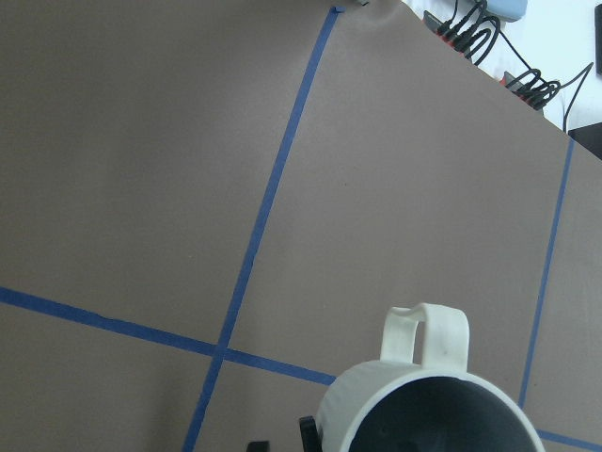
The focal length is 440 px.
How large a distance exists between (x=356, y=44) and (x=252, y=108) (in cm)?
14.1

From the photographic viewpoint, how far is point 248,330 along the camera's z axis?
0.38m

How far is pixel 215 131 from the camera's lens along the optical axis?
1.243 feet

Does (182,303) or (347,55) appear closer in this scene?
(182,303)

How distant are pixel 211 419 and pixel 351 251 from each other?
198mm

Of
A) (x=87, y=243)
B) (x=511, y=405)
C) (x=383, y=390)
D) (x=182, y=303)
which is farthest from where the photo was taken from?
(x=182, y=303)

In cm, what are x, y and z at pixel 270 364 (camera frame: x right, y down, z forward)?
(-2.8, 12.1, 39.0)

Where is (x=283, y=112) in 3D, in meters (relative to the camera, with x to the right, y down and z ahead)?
(-0.017, -0.109, 0.410)

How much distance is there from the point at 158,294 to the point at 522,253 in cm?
44.3

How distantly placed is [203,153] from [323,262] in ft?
0.49

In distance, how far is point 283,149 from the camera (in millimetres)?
408

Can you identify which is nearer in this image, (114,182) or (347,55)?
(114,182)

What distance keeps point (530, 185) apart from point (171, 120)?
1.495ft

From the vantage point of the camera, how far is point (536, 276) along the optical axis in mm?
564

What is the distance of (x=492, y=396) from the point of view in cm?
19.9

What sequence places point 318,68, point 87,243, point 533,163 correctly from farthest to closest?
point 533,163, point 318,68, point 87,243

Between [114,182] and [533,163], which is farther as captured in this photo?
[533,163]

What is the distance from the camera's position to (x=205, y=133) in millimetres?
375

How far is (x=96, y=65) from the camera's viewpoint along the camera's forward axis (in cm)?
33.8

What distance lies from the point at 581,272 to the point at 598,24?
55.1 cm

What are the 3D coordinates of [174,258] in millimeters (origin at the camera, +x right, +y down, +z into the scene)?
(-103, 24, 357)

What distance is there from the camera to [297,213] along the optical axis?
411 millimetres

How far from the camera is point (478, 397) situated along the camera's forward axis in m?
0.20
